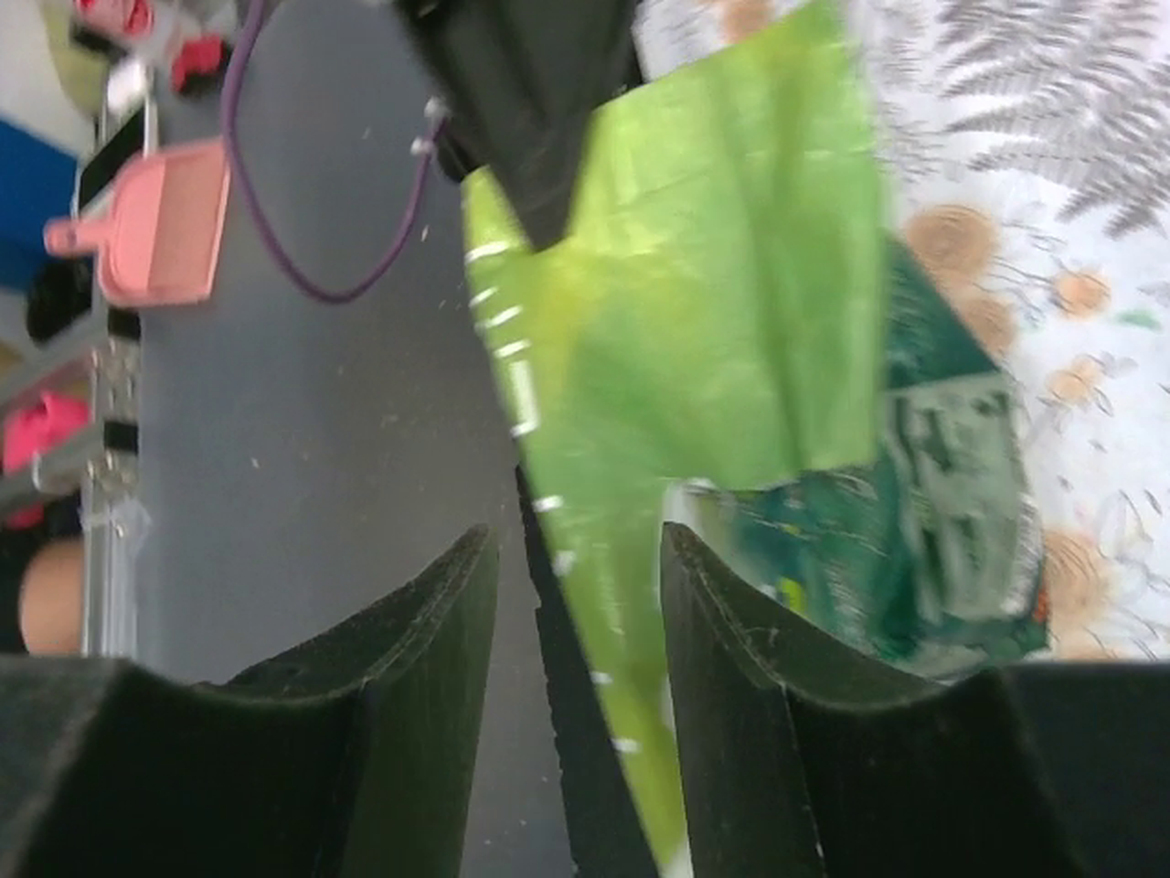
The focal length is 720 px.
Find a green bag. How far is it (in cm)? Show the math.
Pixel: (697, 337)
Edges: (536, 499), (878, 391)
Span in pixels = √((878 - 536)² + (499 - 391)²) = 359 px
Real span ≈ 9.3 cm
Distance from the camera = focal length · real span / span in pixels = 720 · 9.3 / 359 = 18.7 cm
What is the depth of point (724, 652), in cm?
8.4
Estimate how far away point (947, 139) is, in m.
0.325
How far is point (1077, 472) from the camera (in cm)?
27.8
